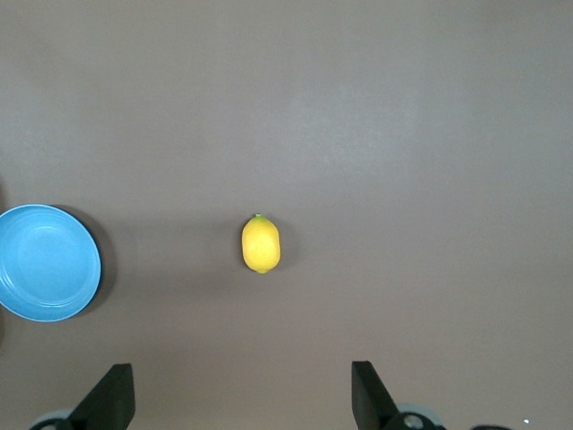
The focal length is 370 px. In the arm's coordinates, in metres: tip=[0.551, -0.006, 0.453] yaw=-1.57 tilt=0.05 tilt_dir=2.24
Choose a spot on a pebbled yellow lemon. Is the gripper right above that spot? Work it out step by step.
Pebbled yellow lemon: at (260, 234)
Where the gripper would land: (268, 233)
Offset right in the image ≈ -0.011 m
Offset up in the image ≈ -0.001 m
Image right, in the arm's axes = (cos(yaw), sin(yaw)) = (cos(-1.57), sin(-1.57)) = (0.001, -1.000)
Image up, in the arm's axes = (-sin(yaw), cos(yaw)) = (1.000, 0.001)
Move = offset right × image right + offset up × image up = -0.011 × (0.001, -1.000) + (-0.001) × (1.000, 0.001) = (-0.001, 0.011) m
Target = tip + move = (0.551, -0.006) + (-0.001, 0.011) = (0.550, 0.005) m
Length of the move = √((-0.001)² + 0.011²) = 0.011 m
Lined up (within 0.02 m)? 0.011 < 0.02, so yes
